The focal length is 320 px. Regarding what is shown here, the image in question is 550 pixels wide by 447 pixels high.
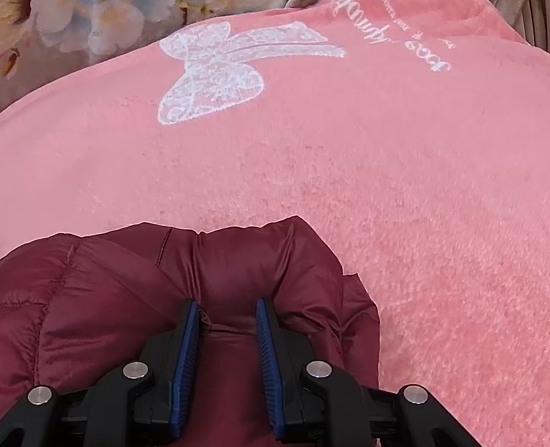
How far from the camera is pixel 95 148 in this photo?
0.877 feet

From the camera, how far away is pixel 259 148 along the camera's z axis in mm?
222

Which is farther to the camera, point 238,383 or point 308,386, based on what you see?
point 238,383

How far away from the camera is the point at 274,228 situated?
0.14 metres

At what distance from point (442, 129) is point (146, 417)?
0.24 meters

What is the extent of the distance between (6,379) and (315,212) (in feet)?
0.53

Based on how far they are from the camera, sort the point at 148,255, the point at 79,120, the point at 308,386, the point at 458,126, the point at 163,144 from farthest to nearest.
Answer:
the point at 79,120 > the point at 163,144 > the point at 458,126 > the point at 148,255 > the point at 308,386

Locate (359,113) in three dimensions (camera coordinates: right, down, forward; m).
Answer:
(0.066, -0.083, 0.228)

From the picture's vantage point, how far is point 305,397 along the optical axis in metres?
0.07

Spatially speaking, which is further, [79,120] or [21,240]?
[79,120]

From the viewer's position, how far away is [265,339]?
93 millimetres

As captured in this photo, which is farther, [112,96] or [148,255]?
[112,96]

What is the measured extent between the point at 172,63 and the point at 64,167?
20.5cm

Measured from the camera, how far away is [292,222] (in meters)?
0.14

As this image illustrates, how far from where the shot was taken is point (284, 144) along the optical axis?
0.22 metres

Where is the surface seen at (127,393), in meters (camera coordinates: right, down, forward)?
(-0.034, 0.041, 0.062)

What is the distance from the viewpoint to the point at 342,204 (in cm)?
17.1

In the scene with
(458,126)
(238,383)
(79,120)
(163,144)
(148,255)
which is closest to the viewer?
(238,383)

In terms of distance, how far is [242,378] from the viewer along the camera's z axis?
10.2cm

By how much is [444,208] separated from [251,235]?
10.8 centimetres

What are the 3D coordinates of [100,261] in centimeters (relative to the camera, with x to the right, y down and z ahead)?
(-6.7, 1.5, 11.0)

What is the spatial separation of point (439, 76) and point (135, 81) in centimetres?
34.8

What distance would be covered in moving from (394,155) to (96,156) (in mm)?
252
